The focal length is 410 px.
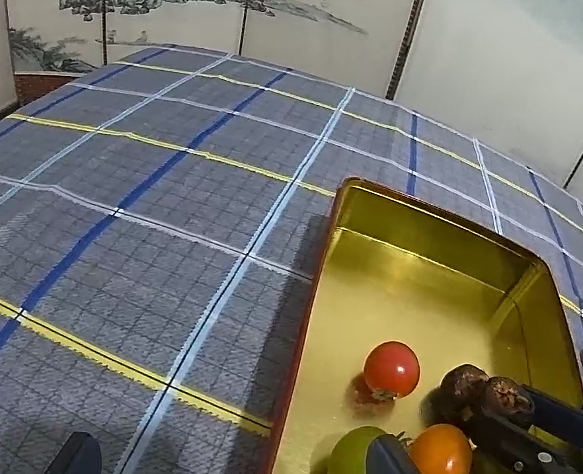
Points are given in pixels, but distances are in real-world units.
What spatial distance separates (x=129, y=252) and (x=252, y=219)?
3.71 inches

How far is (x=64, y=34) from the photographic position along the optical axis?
1205 millimetres

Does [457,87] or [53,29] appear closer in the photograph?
[457,87]

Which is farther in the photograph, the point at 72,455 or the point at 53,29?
the point at 53,29

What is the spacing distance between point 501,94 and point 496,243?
72.3 centimetres

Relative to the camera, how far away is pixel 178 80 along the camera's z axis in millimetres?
512

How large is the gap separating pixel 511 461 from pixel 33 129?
0.485m

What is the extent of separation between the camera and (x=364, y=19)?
871 mm

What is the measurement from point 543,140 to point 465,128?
0.205 meters

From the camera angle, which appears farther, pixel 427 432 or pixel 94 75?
pixel 94 75

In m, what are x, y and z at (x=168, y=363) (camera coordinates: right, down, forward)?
(-0.064, 0.065, 0.198)

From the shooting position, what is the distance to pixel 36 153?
12.95 inches

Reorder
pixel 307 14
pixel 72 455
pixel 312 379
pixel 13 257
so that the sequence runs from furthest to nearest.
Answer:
pixel 307 14 > pixel 13 257 > pixel 312 379 > pixel 72 455

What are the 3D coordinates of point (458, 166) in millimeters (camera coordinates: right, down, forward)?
(214, -98, 489)

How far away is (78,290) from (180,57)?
510 mm

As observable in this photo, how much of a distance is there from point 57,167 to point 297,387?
277 mm

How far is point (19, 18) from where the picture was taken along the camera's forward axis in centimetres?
117.6

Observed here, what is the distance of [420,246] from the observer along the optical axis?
0.999 ft

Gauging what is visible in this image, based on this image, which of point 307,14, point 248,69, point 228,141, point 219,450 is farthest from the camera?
point 307,14

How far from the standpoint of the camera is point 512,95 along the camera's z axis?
2.661 feet

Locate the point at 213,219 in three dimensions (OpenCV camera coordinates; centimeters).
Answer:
(-5.6, -1.4, 29.6)

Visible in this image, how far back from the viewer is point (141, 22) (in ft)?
3.741

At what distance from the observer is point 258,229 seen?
0.297m
